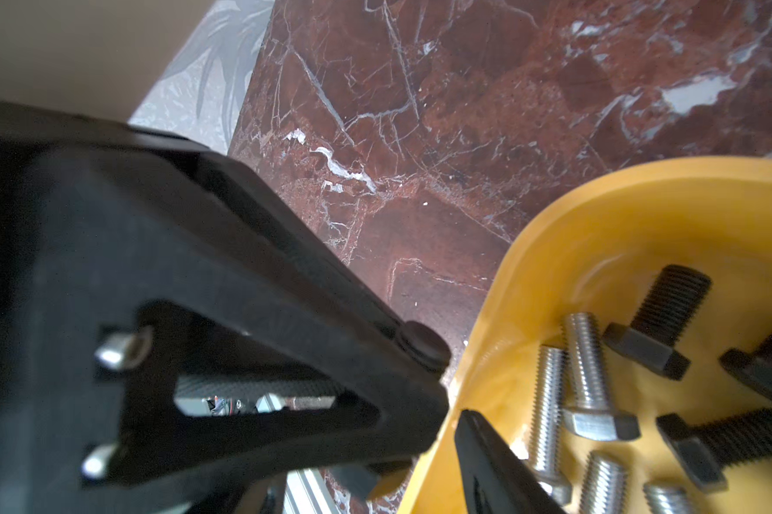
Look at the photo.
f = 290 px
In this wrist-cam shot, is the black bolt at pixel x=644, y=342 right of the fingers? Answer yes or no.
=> yes
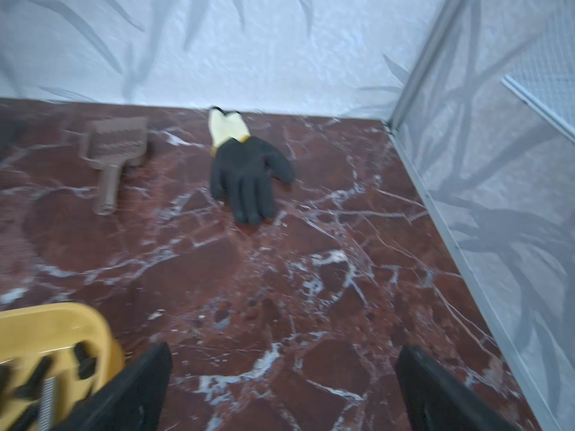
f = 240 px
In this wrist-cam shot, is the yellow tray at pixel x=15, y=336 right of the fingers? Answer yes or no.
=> no
